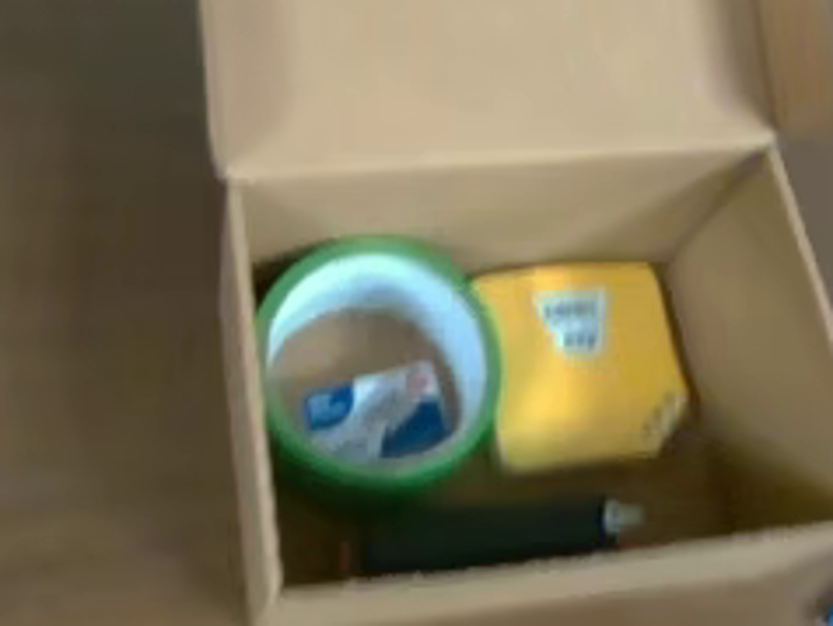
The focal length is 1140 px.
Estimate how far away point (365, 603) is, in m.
0.341
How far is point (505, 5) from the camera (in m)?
0.389
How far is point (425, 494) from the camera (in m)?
0.425
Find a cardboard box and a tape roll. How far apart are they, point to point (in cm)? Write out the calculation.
Cardboard box: pixel (523, 29), depth: about 38.9 cm
Tape roll: pixel (376, 274), depth: about 42.8 cm
Offset across the image: about 9.7 cm
Depth offset = 42.8 - 38.9 = 3.9 cm
Distance = sqrt(offset across the image^2 + depth offset^2) = sqrt(9.7^2 + 3.9^2) = 10.5 cm
